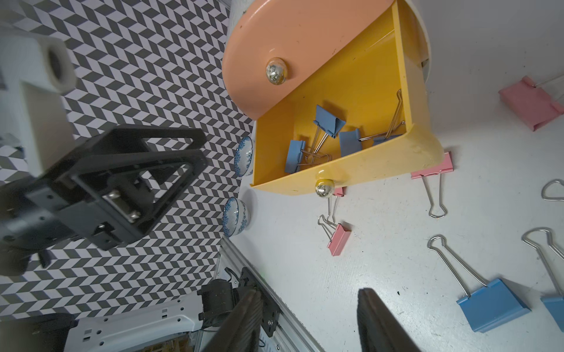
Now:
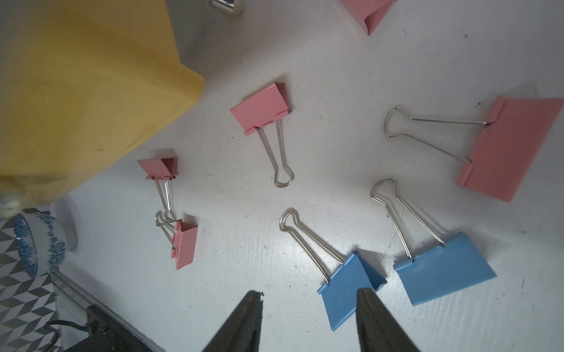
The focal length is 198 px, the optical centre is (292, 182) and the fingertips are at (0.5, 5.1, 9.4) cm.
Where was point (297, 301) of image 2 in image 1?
[432, 306]
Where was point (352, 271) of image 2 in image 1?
[496, 292]
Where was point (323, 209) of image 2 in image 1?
[471, 240]
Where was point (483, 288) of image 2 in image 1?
out of view
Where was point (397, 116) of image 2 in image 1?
[555, 186]
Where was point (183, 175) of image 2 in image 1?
[349, 196]
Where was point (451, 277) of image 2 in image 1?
out of view
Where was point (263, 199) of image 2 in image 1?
[414, 223]
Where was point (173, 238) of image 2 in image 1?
[333, 234]
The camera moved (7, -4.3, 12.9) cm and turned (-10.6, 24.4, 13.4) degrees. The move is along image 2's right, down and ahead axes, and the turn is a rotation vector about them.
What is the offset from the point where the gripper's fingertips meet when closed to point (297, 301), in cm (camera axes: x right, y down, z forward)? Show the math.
In image 1: (432, 306)
Lens distortion: small
Corrected for the turn = (432, 306) rotated by (10.6, -24.4, -13.4) degrees = (339, 225)
Shift in y = 225 − 301 = -76 px
Pixels from centre = 225 − 182 = 43 px
Depth = (focal length × move down − pixels from centre × move ahead) ÷ shift = (198 × (-4.3) − 43 × 12.9) ÷ (-76) = (-851.4 − 554.7) ÷ (-76) = -1406.1 ÷ (-76) = 18.5 cm
Right of the camera ≈ 0.5 cm
Down from the camera ≈ 10.3 cm
Offset = (right, down, depth) − fingertips = (0.5, 10.3, 18.5) − (0.5, 5.1, 9.4) = (0.0, 5.2, 9.1) cm
Is that point where the fingertips would close? no
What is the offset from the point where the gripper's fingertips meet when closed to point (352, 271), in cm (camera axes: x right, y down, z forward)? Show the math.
In image 1: (496, 292)
Lens distortion: small
Corrected for the turn = (496, 292) rotated by (10.6, -24.4, -13.4) degrees = (374, 201)
Shift in y = 201 − 271 = -70 px
Pixels from centre = 201 − 182 = 19 px
Depth = (focal length × move down − pixels from centre × move ahead) ÷ shift = (198 × (-4.3) − 19 × 12.9) ÷ (-70) = (-851.4 − 245.1) ÷ (-70) = -1096.5 ÷ (-70) = 15.7 cm
Right of the camera ≈ 4.8 cm
Down from the camera ≈ 6.6 cm
Offset = (right, down, depth) − fingertips = (4.8, 6.6, 15.7) − (0.5, 5.1, 9.4) = (4.3, 1.5, 6.3) cm
Is that point where the fingertips would close? no
